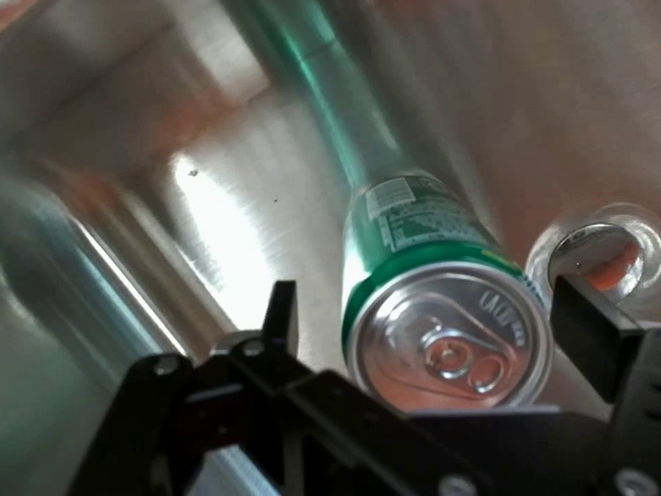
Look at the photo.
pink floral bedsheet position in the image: No pink floral bedsheet in view
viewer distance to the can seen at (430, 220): 15.4 cm
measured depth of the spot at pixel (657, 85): 19.9 cm
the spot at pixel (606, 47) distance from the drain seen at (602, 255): 8.7 cm
